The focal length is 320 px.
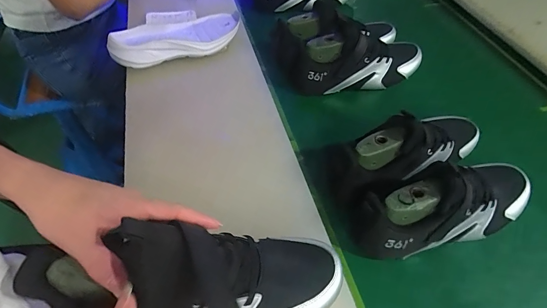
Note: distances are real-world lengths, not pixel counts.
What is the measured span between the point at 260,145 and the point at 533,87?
549 millimetres

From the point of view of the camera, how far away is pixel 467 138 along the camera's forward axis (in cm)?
49.6

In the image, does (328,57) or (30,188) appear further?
(328,57)

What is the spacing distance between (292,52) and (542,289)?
519 millimetres

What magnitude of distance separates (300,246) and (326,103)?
36.5 centimetres

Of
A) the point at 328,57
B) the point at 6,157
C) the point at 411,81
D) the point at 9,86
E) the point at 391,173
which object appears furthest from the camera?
the point at 9,86

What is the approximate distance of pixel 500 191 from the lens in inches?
17.47

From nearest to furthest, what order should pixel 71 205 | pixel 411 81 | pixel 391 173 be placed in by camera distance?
pixel 71 205, pixel 391 173, pixel 411 81

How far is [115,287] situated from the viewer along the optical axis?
9.50 inches

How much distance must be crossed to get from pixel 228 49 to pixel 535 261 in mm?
591

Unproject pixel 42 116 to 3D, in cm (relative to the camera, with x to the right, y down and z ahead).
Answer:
(-66.7, -10.9, 92.1)

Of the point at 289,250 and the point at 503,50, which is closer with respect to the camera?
the point at 289,250

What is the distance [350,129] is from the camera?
21.01 inches

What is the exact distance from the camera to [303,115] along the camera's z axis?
0.592m

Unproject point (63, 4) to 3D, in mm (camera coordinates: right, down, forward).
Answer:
(-433, -308, 658)

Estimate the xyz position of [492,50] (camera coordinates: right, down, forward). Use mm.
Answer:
(430, -202, 625)

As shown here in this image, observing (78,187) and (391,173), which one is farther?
(391,173)

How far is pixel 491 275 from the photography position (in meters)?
0.406

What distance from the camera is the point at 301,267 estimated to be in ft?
1.076

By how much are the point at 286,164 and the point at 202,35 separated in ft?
1.056

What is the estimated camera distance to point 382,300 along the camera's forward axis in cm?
38.4

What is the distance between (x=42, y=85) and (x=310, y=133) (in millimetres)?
816

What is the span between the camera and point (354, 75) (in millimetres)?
589
